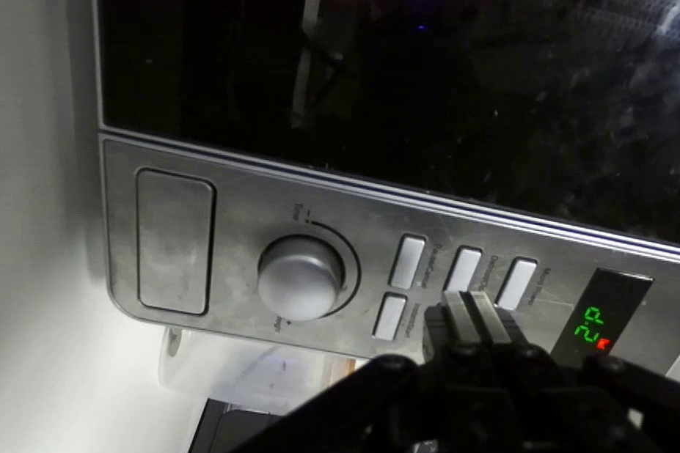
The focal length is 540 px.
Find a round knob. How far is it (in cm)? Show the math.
Position in the image: (299, 278)
Edge pixels: (257, 278), (343, 278)
Apparent size = 343 - 257 = 86 px
Physical size: about 3.1 cm
Depth = focal length * physical size / apparent size = 540 * 3.1 / 86 = 19.5 cm
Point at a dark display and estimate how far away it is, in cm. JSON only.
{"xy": [598, 314], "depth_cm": 21.7}
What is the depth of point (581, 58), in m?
0.165
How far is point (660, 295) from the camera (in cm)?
21.1
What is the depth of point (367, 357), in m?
0.229
